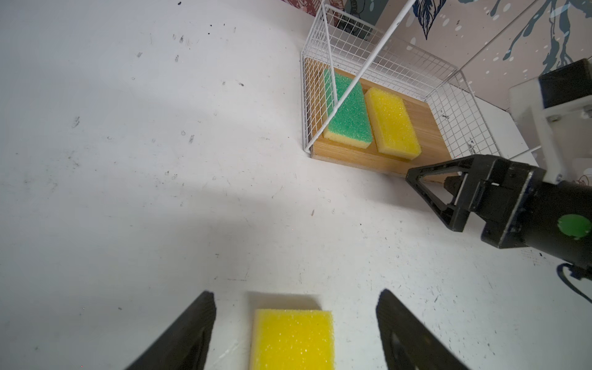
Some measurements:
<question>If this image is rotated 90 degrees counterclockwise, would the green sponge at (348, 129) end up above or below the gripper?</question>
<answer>above</answer>
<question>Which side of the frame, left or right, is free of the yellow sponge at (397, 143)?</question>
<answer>left</answer>
